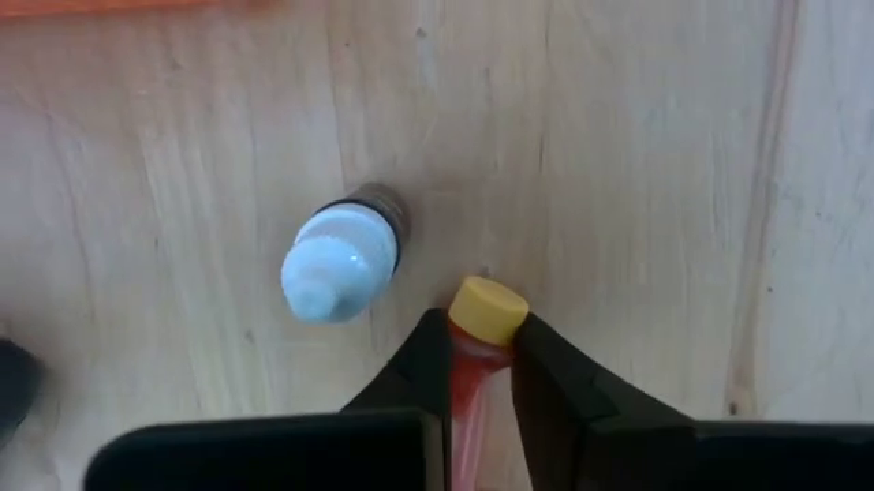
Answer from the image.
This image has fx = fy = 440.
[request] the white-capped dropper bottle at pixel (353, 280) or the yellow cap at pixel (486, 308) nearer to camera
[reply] white-capped dropper bottle
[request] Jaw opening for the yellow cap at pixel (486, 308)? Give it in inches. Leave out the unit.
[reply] 0.6
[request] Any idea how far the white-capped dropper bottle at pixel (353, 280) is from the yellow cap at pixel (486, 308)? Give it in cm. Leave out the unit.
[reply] 3.3
